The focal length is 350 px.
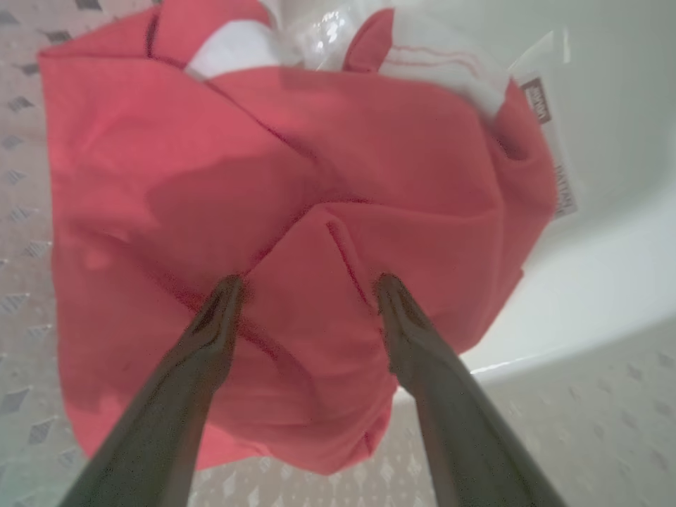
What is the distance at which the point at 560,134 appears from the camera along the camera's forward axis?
132mm

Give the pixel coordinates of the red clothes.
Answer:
(154, 175)

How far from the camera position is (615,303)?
0.501ft

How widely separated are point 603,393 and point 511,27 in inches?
6.42

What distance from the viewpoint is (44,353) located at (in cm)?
12.2

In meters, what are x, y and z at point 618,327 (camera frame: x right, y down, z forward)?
(0.125, 0.033, 0.157)

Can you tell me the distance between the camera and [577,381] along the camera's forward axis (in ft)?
0.555

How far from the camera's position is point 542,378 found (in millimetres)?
171

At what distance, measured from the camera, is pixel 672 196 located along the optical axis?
132mm

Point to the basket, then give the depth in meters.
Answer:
(646, 154), 0.129 meters

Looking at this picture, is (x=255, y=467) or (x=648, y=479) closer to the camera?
(x=648, y=479)

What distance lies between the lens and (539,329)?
0.160m

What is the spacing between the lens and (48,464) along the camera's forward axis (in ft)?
0.382

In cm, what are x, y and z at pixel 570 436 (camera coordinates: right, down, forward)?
(10.4, 8.2, 15.8)

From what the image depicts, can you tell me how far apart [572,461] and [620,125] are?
138 mm

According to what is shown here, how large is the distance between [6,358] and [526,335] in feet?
0.679

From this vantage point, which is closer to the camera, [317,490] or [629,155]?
[629,155]

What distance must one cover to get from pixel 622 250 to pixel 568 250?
0.021 metres
